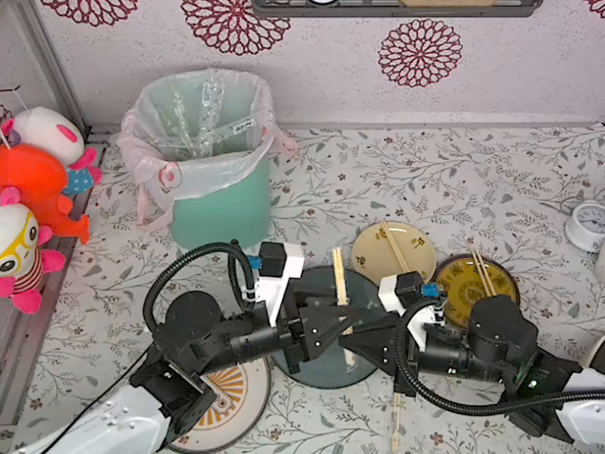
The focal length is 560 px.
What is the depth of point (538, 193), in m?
1.13
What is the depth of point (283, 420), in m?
0.85
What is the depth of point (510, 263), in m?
1.03
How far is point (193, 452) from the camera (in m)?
0.81
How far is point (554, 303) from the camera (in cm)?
97.6
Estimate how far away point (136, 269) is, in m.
1.02
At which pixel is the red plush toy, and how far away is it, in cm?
(36, 173), 91.0 cm
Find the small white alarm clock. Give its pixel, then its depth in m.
(591, 222), 1.036 m
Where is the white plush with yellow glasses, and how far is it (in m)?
(4, 246), 0.802 m
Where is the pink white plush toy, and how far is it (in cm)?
(40, 128), 95.4 cm
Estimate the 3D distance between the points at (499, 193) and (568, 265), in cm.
19.1
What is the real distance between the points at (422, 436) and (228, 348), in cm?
36.8
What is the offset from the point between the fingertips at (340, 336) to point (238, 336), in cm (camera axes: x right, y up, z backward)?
-11.8, 1.7, 6.3
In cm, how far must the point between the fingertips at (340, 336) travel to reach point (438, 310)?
13.6
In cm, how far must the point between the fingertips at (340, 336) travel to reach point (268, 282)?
14.0
